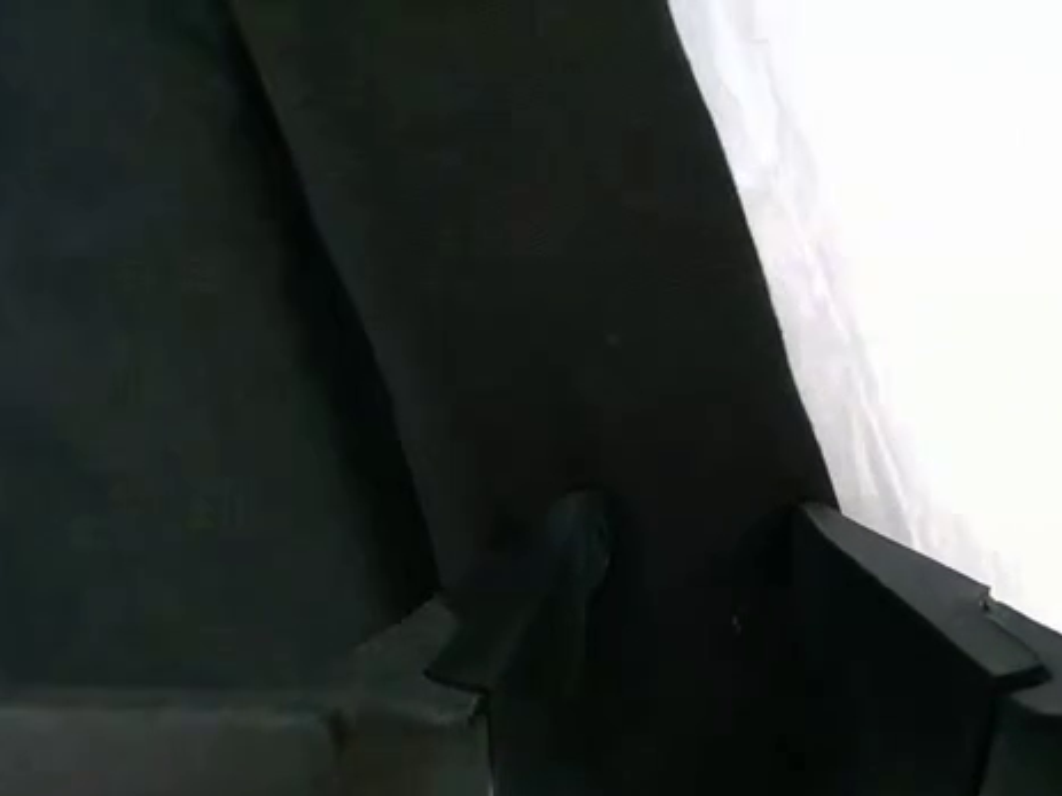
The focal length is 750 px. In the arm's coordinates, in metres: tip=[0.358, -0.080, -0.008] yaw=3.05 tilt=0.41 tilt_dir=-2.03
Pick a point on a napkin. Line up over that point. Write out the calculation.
Napkin: pixel (689, 528)
Spot straight below the gripper: (690, 546)
Offset right in the image ≈ 0.000 m
Offset up in the image ≈ 0.002 m
Image right, in the arm's axes = (cos(yaw), sin(yaw)) = (cos(3.05), sin(3.05)) = (-0.996, 0.091)
Image up, in the arm's axes = (-sin(yaw), cos(yaw)) = (-0.091, -0.996)
Move = offset right × image right + offset up × image up = 0.000 × (-0.996, 0.091) + 0.002 × (-0.091, -0.996) = (0.000, -0.002) m
Goal = tip + move = (0.358, -0.080) + (0.000, -0.002) = (0.358, -0.082) m
Distance to move = √(0.000² + (-0.002)²) = 0.002 m
Already lined up (within 0.02 m)? 0.002 < 0.02, so yes
